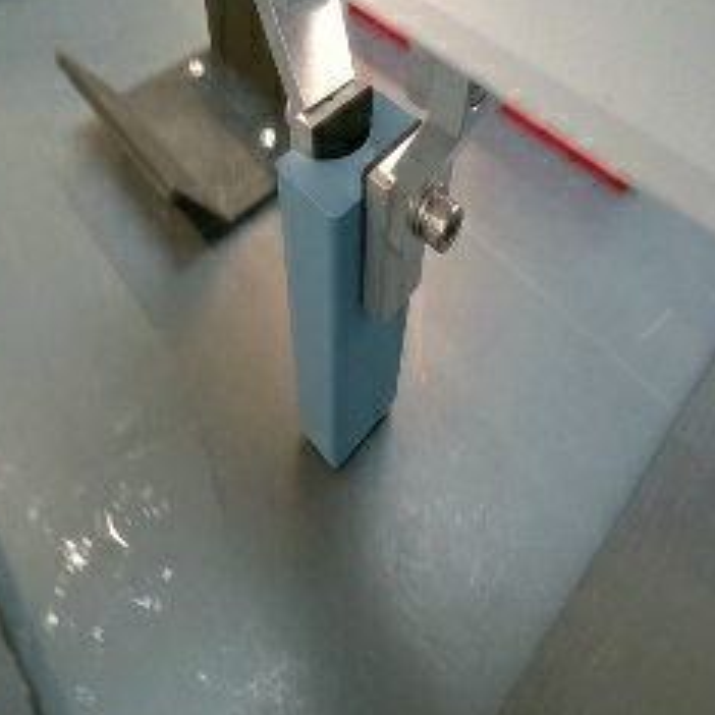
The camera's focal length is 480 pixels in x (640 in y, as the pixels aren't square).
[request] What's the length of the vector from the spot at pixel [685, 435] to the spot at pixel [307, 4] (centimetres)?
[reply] 19.3 cm.
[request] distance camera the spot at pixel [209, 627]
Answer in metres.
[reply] 0.169 m.
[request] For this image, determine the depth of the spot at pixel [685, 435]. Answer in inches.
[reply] 8.0 in.
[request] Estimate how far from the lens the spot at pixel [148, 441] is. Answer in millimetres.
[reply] 200 mm.
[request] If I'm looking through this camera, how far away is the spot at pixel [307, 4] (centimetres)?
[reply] 12.5 cm.
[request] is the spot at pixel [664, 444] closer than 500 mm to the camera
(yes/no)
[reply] Yes.
